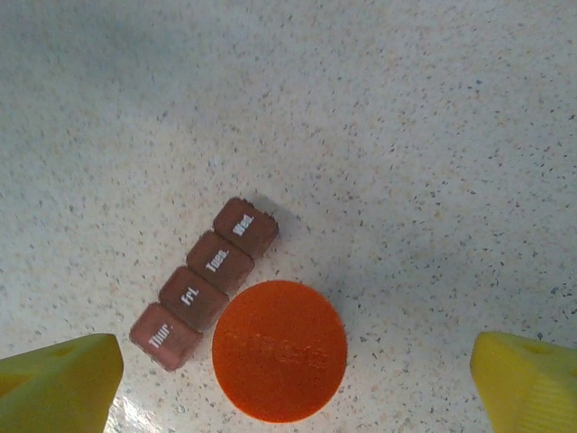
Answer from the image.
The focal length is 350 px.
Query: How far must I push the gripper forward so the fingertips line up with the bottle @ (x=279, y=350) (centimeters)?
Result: 2.2 cm
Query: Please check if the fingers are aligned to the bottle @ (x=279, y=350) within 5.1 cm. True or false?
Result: true
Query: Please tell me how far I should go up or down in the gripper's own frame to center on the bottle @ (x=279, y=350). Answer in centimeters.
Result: down 2.2 cm
